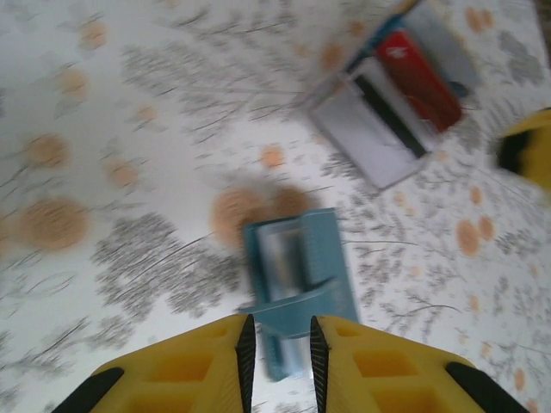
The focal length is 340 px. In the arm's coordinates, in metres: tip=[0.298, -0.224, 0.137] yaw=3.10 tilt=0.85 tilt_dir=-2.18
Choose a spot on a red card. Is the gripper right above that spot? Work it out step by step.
Red card: pixel (429, 95)
Going straight down, the gripper lands at: (176, 308)
Gap right in the image ~ 0.168 m
Gap up in the image ~ 0.154 m
Image right, in the arm's axes = (cos(yaw), sin(yaw)) = (cos(3.10), sin(3.10)) = (-0.999, 0.042)
Image up, in the arm's axes = (-sin(yaw), cos(yaw)) = (-0.042, -0.999)
Move = gap right * image right + gap up * image up = 0.168 * (-0.999, 0.042) + 0.154 * (-0.042, -0.999) = (-0.174, -0.147) m
Target = tip + move = (0.298, -0.224) + (-0.174, -0.147) = (0.124, -0.371) m
Length of the move = sqrt((-0.174)**2 + (-0.147)**2) = 0.228 m
Lined up (within 0.02 m)? 0.228 >= 0.02, so no
